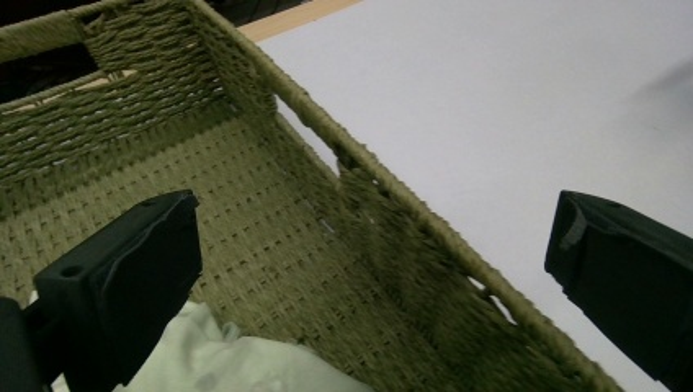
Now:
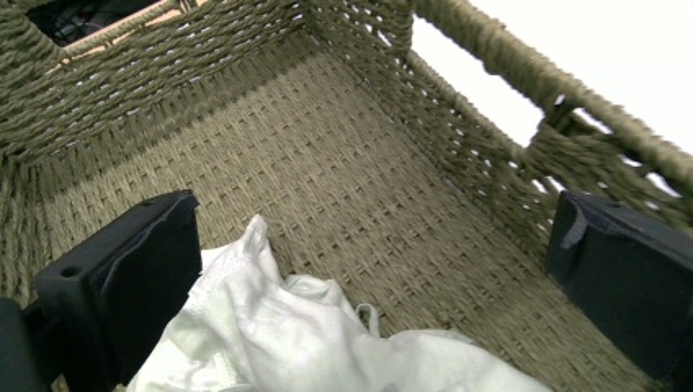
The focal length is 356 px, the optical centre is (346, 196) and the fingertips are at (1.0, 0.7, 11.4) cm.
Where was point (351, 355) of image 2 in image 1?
[185, 353]
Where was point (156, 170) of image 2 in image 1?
[69, 212]
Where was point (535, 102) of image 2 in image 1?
[328, 145]
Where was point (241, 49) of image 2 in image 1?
[166, 113]
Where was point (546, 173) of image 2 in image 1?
[354, 202]
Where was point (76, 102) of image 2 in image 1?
[2, 150]
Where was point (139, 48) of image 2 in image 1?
[68, 107]
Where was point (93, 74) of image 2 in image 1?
[22, 127]
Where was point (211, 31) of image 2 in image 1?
[137, 97]
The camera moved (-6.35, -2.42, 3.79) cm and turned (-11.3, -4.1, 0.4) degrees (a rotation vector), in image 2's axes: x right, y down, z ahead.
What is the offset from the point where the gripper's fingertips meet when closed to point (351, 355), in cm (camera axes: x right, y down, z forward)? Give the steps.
In image 1: (185, 353)
Lens distortion: small
Corrected for the turn = (185, 353) rotated by (11.3, 4.1, -0.4) degrees = (224, 273)
Disparity in x = 224 - 351 = -127 px
Pixels from centre = 224 - 346 = -122 px
Depth = (focal length × move right - pixels from centre × move ahead) / disparity = (356 × (-6.35) - (-122) × 3.79) / (-127) = (-2260.6 - (-462.38)) / (-127) = -1798.22 / (-127) = 14.2 cm
Right of the camera = (x - centre x) × depth / focal length = (351 - 346) × 14.2 / 356 = 0.2 cm
Down from the camera = (y - centre y) × depth / focal length = (355 - 196) × 14.2 / 356 = 6.3 cm
From the fingertips = (right, down, depth) - fingertips = (0.2, 6.3, 14.2) - (1.0, 0.7, 11.4) = (-0.8, 5.6, 2.8) cm
Would closing now pinch that exact spot? no
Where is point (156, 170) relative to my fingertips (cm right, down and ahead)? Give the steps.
In image 1: (69, 212)
Lens distortion: small
Corrected for the turn = (69, 212) rotated by (11.3, 4.1, -0.4) degrees = (105, 144)
Disparity in x = 105 - 156 = -51 px
Pixels from centre = 105 - 346 = -241 px
Depth = (focal length × move right - pixels from centre × move ahead) / disparity = (356 × (-6.35) - (-241) × 3.79) / (-51) = (-2260.6 - (-913.39)) / (-51) = -1347.21 / (-51) = 26.4 cm
Right of the camera ≈ -14.2 cm
Down from the camera ≈ -1.9 cm
From the fingertips = (right, down, depth) - fingertips = (-14.2, -1.9, 26.4) - (1.0, 0.7, 11.4) = (-15.2, -2.6, 15.0) cm
Would closing now pinch that exact spot? no
